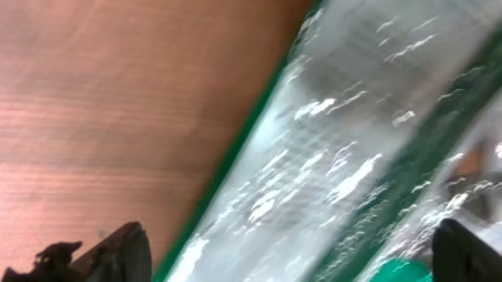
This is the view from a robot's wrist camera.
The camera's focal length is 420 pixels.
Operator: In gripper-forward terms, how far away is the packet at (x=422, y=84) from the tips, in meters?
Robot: ~0.057 m.
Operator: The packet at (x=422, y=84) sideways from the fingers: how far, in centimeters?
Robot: Right: 4.4 cm.
